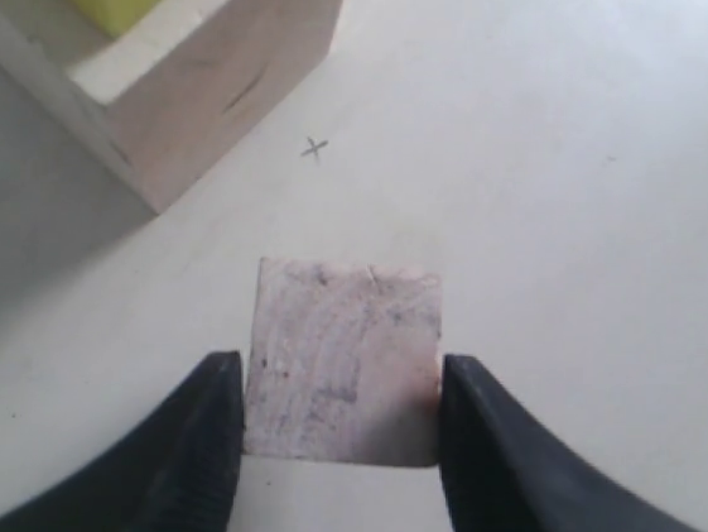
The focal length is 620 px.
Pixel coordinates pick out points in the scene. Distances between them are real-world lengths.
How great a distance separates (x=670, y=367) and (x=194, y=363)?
0.156 meters

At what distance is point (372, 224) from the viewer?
0.204 meters

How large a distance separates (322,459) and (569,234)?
0.159 metres

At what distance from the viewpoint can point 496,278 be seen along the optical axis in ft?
0.683

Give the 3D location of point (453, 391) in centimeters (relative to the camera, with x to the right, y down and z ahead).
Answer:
(1.7, 2.2, 11.0)

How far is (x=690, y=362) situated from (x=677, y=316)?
0.015 metres

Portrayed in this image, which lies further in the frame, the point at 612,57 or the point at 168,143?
the point at 612,57

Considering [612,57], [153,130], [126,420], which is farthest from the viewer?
[612,57]

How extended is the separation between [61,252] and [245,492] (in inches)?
5.47

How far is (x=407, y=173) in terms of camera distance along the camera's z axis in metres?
0.209

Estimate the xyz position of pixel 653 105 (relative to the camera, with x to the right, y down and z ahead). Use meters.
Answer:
(0.109, -0.059, 0.229)

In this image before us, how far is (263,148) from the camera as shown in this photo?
0.201 m

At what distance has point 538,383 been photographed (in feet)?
0.672

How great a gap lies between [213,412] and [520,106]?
16.4 centimetres

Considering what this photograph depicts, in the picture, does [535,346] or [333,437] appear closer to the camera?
[333,437]

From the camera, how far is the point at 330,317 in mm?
116

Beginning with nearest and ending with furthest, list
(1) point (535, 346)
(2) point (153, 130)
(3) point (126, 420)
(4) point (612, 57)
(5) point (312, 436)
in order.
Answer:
(5) point (312, 436), (2) point (153, 130), (3) point (126, 420), (1) point (535, 346), (4) point (612, 57)

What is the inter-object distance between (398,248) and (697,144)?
0.392 feet

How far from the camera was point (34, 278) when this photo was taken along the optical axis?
183 millimetres

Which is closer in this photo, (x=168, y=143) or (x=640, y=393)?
(x=168, y=143)

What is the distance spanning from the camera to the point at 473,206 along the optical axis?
8.30 inches

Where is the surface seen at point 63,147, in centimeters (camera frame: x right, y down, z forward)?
(-9.0, -3.7, 19.0)

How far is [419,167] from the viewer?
0.210 m
